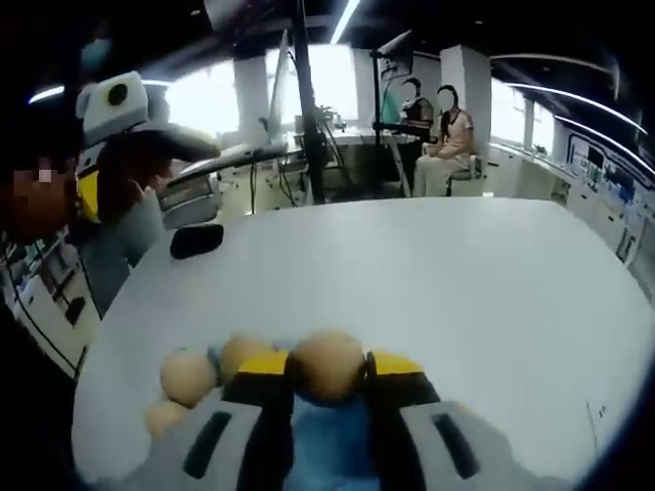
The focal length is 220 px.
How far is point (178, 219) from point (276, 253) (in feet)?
4.461

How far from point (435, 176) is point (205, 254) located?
184.1 centimetres

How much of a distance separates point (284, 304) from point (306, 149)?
0.436 m

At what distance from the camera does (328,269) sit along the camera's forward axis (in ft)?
0.806

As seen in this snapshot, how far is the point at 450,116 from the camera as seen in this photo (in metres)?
1.425

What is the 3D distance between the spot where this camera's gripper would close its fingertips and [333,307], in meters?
0.072

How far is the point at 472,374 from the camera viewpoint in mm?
123

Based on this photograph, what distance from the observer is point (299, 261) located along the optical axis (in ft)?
0.855

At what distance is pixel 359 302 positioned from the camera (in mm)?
202

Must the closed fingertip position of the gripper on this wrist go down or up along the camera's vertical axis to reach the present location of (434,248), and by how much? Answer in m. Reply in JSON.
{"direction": "up", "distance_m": 0.061}

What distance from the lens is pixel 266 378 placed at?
0.247 feet

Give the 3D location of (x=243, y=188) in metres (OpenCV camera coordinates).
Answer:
(-1.340, -0.975, 3.013)

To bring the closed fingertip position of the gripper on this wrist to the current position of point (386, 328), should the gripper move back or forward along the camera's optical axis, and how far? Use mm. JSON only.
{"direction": "forward", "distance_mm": 46}

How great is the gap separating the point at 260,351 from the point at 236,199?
9.397ft

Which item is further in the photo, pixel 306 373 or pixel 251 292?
pixel 251 292

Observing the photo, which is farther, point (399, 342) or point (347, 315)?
point (347, 315)

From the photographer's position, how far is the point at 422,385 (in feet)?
0.217

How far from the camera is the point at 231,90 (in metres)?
2.615

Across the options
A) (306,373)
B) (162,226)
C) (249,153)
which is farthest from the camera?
(162,226)

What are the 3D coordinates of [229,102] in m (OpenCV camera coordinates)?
(-1.753, -2.605, 2.776)

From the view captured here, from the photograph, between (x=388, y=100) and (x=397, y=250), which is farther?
(x=388, y=100)

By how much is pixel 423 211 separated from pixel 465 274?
0.563 feet

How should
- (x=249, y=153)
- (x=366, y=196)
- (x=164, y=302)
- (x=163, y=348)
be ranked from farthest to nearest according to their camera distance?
(x=366, y=196), (x=249, y=153), (x=164, y=302), (x=163, y=348)

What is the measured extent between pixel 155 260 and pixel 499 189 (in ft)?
10.756

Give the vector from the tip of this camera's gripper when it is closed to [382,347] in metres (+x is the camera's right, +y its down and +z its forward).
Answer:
(0.031, 0.022, 0.032)

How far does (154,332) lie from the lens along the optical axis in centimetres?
16.8

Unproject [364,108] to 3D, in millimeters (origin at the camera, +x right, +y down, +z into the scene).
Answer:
(656, -2743, 3424)
